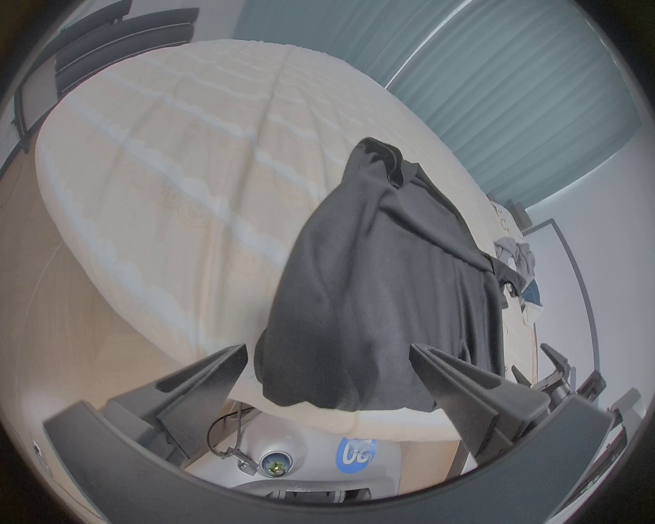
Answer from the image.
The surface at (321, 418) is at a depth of 0.105 m.
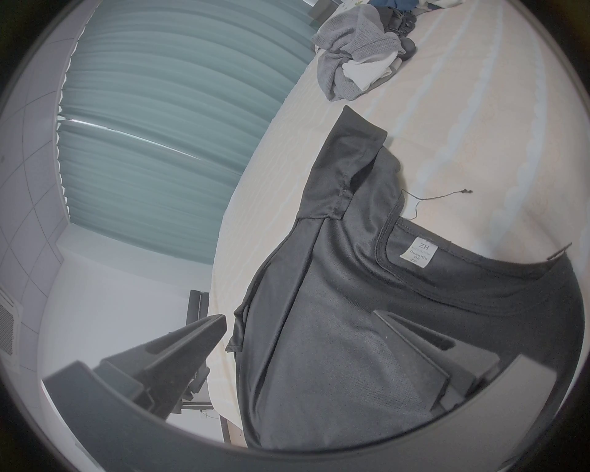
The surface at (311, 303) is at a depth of 0.196 m.
